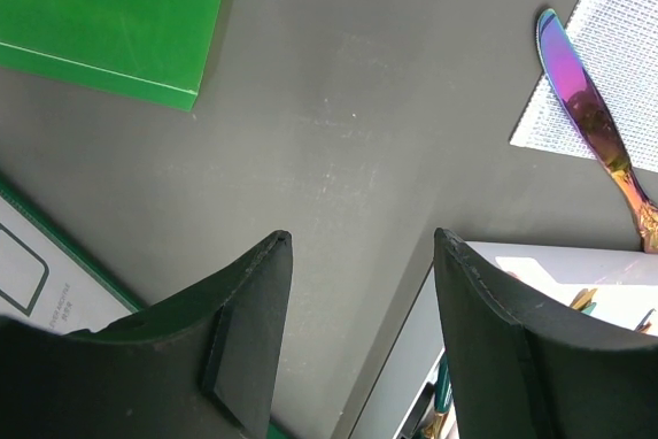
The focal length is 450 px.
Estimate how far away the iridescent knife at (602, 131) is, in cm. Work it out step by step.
Physical span ~ 1.8 cm
Edges: (584, 142), (614, 125)
Apparent span = sqrt((614 - 584)**2 + (142 - 125)**2) = 34 px
Depth = focal length * physical span / apparent span = 450 * 1.8 / 34 = 23.8 cm
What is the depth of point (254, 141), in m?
0.187
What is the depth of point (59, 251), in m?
0.168
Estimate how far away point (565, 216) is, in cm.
27.3
